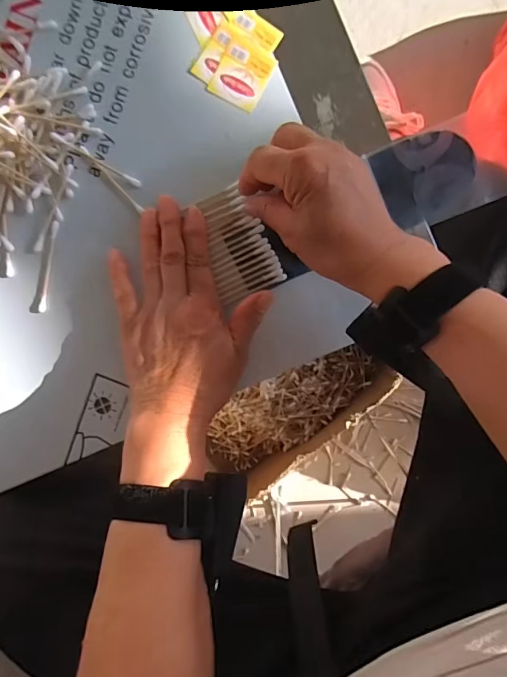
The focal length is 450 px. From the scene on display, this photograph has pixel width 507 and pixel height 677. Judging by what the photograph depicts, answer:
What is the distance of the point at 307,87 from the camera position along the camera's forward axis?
341 millimetres

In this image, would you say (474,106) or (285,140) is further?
(474,106)

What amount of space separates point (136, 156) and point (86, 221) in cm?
6.5

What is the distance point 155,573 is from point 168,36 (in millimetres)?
376

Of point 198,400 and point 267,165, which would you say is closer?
point 267,165

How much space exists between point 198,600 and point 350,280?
215mm

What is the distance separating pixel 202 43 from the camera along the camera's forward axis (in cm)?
34.2

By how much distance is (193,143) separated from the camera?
1.148 feet

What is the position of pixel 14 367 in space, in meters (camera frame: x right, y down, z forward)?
(-0.197, 0.024, 0.368)

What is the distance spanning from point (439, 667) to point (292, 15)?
0.442 meters

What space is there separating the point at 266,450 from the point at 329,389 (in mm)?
164

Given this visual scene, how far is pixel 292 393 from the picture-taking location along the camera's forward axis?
72.2 cm

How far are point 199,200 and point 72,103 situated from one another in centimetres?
12.5

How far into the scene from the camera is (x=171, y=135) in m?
0.350

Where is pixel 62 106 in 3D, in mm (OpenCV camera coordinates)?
(-149, -180, 349)

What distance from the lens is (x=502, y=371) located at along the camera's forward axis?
9.03 inches

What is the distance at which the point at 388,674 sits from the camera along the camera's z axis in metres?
0.255

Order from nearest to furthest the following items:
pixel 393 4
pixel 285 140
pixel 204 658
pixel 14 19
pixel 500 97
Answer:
pixel 204 658, pixel 285 140, pixel 14 19, pixel 500 97, pixel 393 4

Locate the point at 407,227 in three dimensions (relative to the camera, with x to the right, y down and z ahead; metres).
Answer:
(0.118, -0.085, 0.343)

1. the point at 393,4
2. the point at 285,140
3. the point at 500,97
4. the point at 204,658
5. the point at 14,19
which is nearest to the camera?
the point at 204,658

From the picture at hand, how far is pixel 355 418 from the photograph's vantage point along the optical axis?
645mm

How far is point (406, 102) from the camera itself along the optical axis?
75.9cm

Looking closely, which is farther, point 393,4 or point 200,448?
point 393,4
